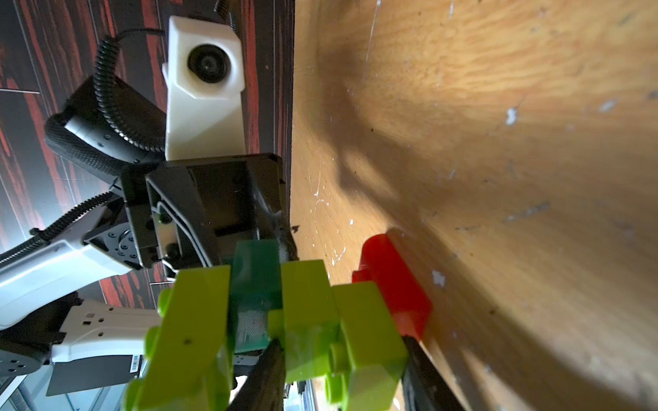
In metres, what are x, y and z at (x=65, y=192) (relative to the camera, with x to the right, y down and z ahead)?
(-0.639, -0.030, 0.648)

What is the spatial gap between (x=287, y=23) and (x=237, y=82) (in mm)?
562

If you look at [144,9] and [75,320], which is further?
[144,9]

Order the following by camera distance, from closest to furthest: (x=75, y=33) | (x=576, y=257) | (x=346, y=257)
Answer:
1. (x=576, y=257)
2. (x=346, y=257)
3. (x=75, y=33)

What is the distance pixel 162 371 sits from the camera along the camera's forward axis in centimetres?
7.1

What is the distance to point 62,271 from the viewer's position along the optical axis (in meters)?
0.26

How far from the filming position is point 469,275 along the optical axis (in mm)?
80

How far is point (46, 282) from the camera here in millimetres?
268

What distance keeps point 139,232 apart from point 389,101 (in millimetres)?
164

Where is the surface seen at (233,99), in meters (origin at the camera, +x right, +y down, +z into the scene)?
(-0.057, -0.060, 0.157)

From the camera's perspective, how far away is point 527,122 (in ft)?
0.20

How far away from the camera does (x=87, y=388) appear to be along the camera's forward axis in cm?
73.6

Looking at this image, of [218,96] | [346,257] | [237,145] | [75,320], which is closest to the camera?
[218,96]

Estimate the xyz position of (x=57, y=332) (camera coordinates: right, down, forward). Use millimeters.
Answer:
(-344, 150, 340)

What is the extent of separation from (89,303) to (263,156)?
1.285 ft

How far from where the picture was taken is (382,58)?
0.14 metres

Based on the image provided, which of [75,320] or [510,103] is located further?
[75,320]

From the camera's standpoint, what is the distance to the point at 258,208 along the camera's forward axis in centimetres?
15.0

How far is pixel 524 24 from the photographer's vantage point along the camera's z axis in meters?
0.06

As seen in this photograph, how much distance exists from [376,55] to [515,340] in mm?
138

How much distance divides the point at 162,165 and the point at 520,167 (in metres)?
0.17

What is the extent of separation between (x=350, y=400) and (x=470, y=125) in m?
0.09
